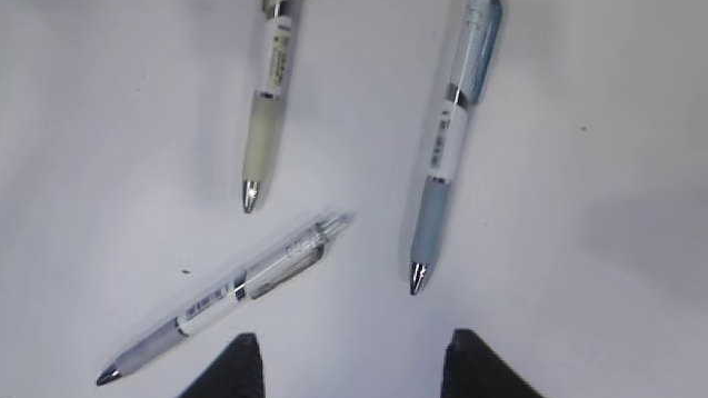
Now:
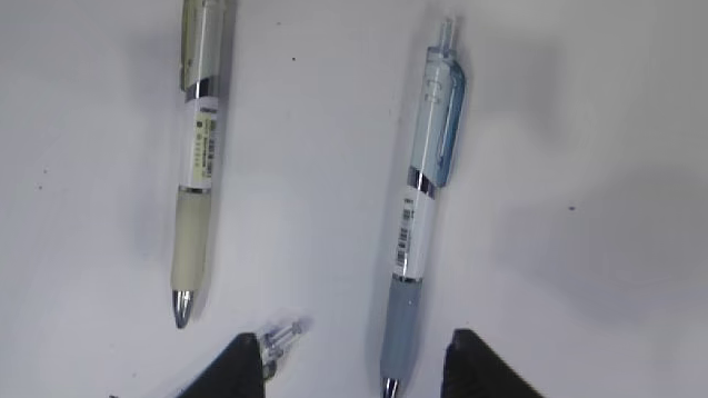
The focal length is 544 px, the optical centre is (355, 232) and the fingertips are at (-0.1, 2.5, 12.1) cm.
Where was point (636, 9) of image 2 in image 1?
out of view
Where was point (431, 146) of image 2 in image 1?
[469, 65]
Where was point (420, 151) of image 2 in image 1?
[459, 69]
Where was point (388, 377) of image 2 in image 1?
[417, 262]
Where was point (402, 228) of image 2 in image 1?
[438, 136]
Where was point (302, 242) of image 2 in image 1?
[352, 147]
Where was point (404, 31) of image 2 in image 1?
out of view
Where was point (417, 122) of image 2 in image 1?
[458, 44]
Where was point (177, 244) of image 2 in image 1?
[249, 140]
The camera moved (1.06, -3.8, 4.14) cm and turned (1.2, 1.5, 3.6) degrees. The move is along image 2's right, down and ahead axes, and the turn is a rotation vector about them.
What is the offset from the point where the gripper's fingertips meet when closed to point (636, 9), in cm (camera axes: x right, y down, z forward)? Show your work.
Same point in image 1: out of view, so can't triangulate
Depth ≈ 19.5 cm
Right of the camera = (x - centre x) * depth / focal length = (636 - 355) * 19.5 / 544 = 10.1 cm
Down from the camera = (y - centre y) * depth / focal length = (9 - 232) * 19.5 / 544 = -8.0 cm
From the fingertips = (right, down, depth) - fingertips = (10.1, -8.0, 19.5) - (-0.1, 2.5, 12.1) = (10.2, -10.5, 7.4) cm
Between the fingers? no
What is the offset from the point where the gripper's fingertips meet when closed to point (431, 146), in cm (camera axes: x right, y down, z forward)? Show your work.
Same point in image 1: (469, 65)
Lens distortion: small
With the camera's turn undone = (469, 65) rotated by (-1.2, -1.5, -3.6) degrees = (443, 72)
Disparity in y = 72 - 146 = -74 px
Pixels from centre = 72 - 232 = -160 px
Depth = (focal length * move down - pixels from centre * move ahead) / disparity = (544 * (-3.8) - (-160) * 4.14) / (-74) = (-2067.2 - (-662.4)) / (-74) = -1404.8 / (-74) = 19.0 cm
Right of the camera = (x - centre x) * depth / focal length = (431 - 355) * 19.0 / 544 = 2.7 cm
Down from the camera = (y - centre y) * depth / focal length = (146 - 232) * 19.0 / 544 = -3.0 cm
From the fingertips = (right, down, depth) - fingertips = (2.7, -3.0, 19.0) - (-0.1, 2.5, 12.1) = (2.8, -5.5, 6.9) cm
Between the fingers? no
